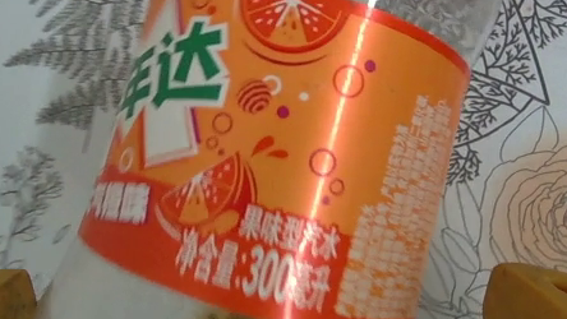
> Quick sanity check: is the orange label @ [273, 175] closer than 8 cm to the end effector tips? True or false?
True.
